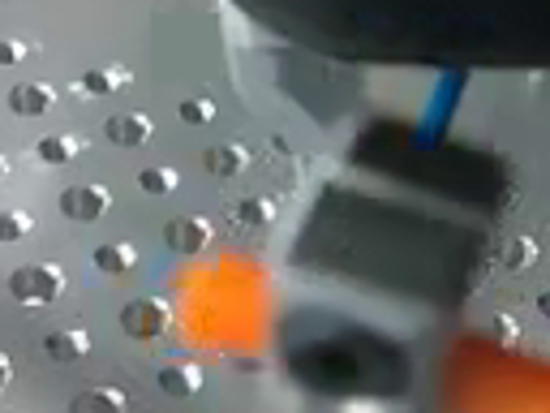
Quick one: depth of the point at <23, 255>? 24.3 centimetres
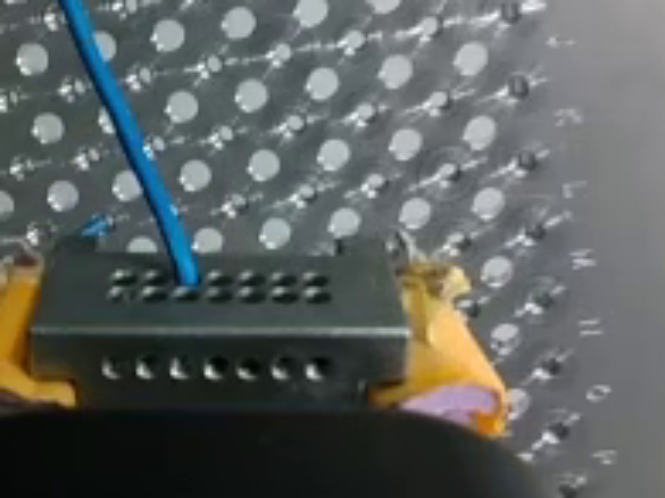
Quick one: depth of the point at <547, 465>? 31.3 centimetres
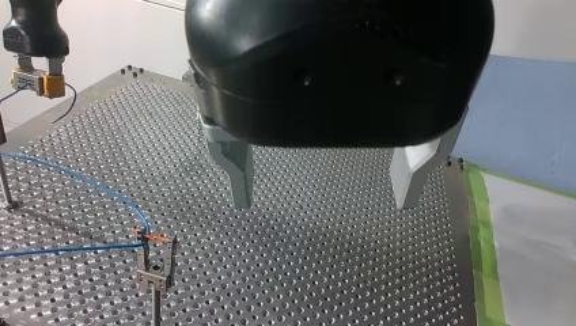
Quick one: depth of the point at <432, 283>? 60.7 centimetres
